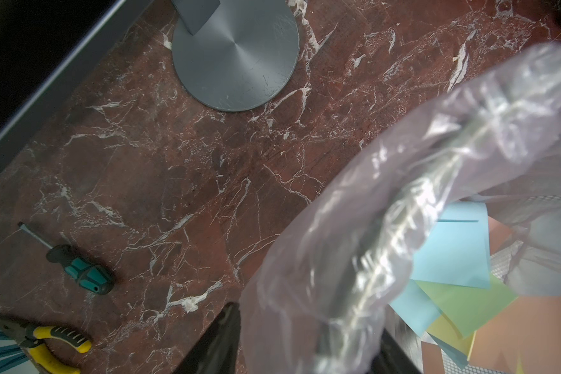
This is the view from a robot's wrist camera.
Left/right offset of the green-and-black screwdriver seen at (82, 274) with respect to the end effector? left: 0.296 m
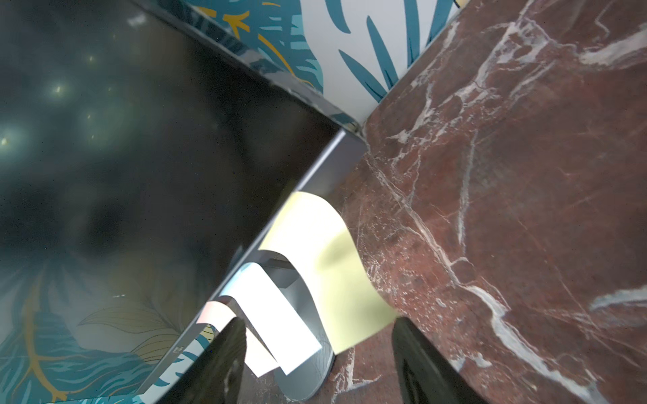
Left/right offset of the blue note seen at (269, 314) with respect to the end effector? left: 0.034 m
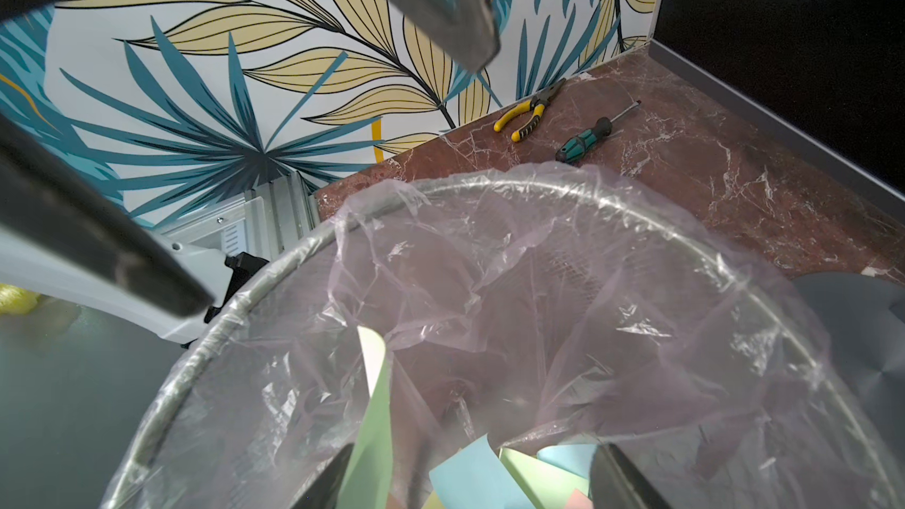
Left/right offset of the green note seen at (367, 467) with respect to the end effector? left: 0.028 m
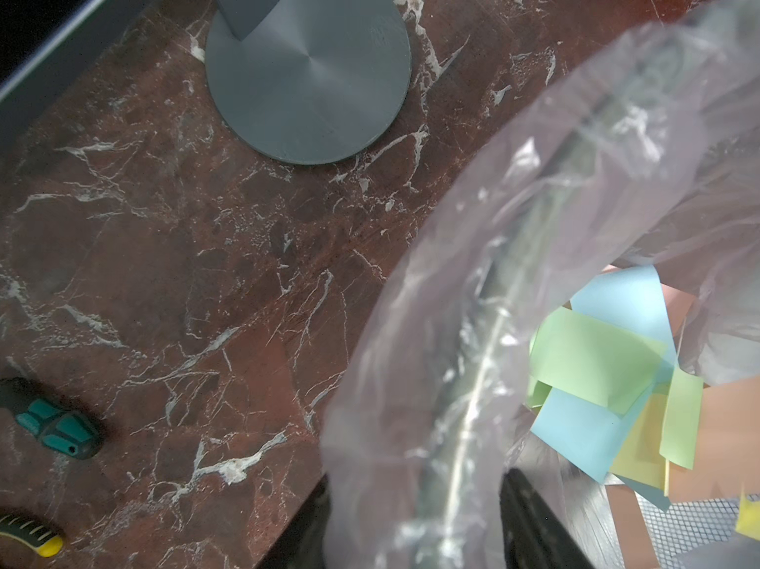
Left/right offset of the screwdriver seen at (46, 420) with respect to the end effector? left: 0.317 m
